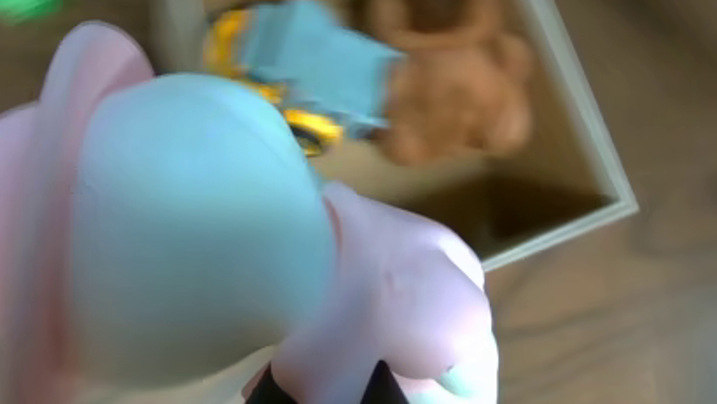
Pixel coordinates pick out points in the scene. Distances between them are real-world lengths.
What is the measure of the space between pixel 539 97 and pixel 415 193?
0.315ft

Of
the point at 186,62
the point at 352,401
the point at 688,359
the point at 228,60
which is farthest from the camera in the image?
the point at 688,359

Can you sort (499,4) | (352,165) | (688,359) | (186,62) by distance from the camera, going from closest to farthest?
(186,62), (499,4), (352,165), (688,359)

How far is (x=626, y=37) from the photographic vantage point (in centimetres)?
46.7

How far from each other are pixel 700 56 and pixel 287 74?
0.392m

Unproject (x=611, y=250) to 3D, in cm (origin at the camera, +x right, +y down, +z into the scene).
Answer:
(17.8, 3.4, 41.7)

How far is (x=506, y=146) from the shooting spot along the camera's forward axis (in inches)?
12.11

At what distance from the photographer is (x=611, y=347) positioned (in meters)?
0.400

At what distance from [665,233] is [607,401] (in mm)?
134

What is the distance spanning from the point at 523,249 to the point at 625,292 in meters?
0.173

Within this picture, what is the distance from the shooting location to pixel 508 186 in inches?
14.61

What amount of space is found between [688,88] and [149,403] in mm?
466

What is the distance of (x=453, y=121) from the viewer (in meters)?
0.304

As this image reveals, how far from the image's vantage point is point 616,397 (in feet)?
1.288

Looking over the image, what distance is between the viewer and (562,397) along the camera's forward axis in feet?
1.243

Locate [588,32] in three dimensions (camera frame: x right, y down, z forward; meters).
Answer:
(0.181, -0.135, 0.454)

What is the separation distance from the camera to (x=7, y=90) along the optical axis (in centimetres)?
29.8

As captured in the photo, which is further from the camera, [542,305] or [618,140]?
[618,140]

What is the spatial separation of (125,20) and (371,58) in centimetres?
15.3

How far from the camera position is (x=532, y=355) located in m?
0.377

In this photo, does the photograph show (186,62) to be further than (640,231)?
No

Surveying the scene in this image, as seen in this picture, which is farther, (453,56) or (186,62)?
(453,56)

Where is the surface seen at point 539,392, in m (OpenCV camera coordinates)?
(0.114, 0.121, 0.374)
